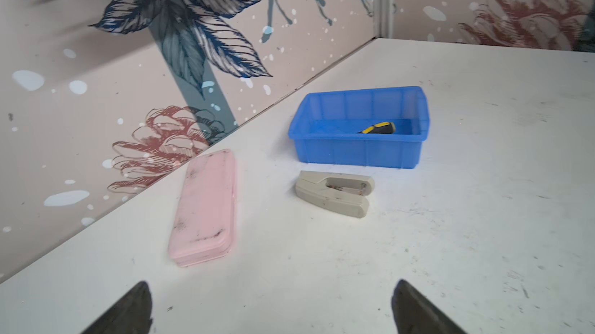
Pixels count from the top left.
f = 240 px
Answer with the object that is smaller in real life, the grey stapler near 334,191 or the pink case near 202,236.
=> grey stapler
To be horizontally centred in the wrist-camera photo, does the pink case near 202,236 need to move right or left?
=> right
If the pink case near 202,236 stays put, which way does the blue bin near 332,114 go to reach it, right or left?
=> left
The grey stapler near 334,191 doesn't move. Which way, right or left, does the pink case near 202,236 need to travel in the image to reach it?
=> right
